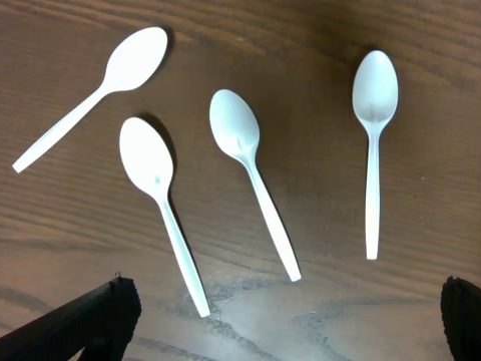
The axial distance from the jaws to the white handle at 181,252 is 14.1 centimetres.
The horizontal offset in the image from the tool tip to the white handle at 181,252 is 8.5 centimetres left.
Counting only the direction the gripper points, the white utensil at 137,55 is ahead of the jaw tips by 21.1 centimetres.
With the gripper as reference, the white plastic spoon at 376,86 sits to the right.
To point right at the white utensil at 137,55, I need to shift 12.1 centimetres left and 4.8 centimetres up.
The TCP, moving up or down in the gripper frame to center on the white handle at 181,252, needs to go 9.6 centimetres down.
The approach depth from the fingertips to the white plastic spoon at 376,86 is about 20.0 centimetres.
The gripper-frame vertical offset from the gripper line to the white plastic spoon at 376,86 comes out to 2.5 centimetres up.
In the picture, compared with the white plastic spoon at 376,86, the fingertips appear lower.
